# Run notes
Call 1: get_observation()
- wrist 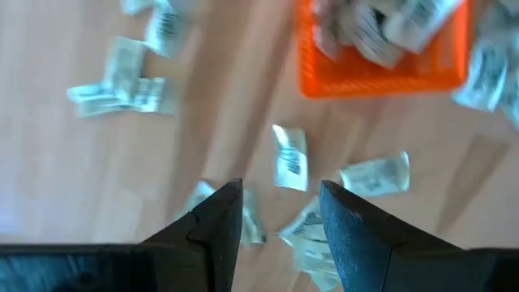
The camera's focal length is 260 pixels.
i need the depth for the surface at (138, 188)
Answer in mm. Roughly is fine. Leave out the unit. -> 293
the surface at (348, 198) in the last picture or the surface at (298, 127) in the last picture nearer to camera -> surface at (348, 198) in the last picture
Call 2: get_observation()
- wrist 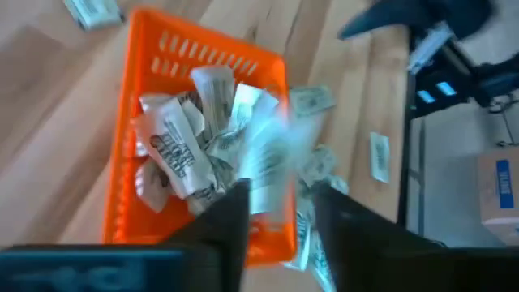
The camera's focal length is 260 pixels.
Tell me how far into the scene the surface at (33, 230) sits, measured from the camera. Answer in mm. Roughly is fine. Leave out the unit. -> 149
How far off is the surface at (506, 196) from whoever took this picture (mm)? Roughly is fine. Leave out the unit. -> 2071
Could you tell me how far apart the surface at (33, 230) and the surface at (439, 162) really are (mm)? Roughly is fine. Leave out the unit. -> 2577
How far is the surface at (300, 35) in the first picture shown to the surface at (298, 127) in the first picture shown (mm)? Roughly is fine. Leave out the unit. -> 89
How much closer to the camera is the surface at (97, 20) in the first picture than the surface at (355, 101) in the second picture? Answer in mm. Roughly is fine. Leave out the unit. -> 77
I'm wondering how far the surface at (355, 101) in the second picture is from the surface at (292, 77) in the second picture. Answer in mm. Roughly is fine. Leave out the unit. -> 103
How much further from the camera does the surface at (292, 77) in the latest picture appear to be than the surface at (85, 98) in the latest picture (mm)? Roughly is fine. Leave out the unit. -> 114
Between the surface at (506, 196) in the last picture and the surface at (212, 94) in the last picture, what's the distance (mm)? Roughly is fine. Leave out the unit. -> 2764
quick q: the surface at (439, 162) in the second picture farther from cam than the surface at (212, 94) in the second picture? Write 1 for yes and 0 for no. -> 1
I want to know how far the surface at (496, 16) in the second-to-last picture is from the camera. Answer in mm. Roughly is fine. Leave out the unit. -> 209
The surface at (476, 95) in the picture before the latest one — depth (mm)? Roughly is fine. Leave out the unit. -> 224
